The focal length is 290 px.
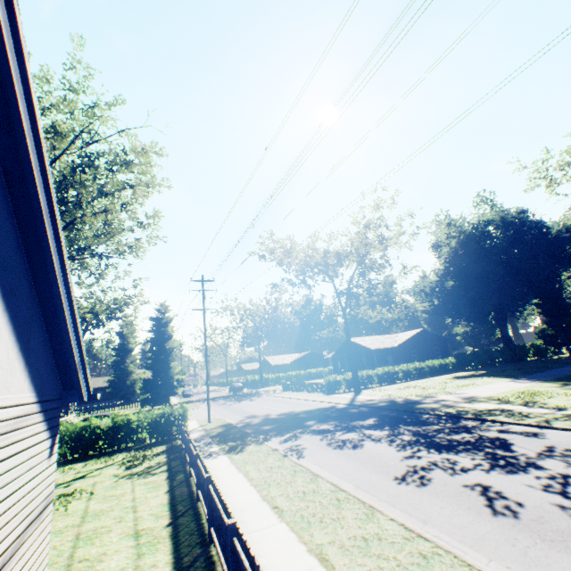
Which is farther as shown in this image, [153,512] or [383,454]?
[383,454]

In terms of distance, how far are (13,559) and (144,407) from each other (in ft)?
165

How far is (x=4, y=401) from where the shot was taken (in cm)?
380

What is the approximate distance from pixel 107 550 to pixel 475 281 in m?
47.0

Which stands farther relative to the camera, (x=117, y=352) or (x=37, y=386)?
(x=117, y=352)

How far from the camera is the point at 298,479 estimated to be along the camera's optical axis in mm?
8695

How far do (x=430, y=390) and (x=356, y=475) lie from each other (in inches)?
757

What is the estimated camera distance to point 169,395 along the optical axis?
42125mm

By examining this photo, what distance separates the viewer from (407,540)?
525 centimetres

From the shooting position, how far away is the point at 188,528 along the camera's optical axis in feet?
22.5

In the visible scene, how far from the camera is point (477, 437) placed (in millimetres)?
10758

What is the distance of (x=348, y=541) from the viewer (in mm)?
5438

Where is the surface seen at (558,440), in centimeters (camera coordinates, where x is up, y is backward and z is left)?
(-514, -948, -905)

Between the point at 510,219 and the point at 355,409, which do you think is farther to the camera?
the point at 510,219

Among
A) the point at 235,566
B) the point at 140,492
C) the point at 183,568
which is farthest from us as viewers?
the point at 140,492

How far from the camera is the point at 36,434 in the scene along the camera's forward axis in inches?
187

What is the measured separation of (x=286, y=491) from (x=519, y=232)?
48080 millimetres

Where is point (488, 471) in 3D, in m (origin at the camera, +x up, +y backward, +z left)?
(-5.10, -7.83, -5.57)

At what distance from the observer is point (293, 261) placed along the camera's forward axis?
133 feet

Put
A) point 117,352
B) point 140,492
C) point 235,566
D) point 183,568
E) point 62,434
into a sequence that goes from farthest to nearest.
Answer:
point 117,352
point 62,434
point 140,492
point 183,568
point 235,566

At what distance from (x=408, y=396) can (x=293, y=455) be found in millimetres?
14872

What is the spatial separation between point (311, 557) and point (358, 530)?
1162mm

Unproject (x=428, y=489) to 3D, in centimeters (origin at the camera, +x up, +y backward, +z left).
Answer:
(-520, -728, -365)
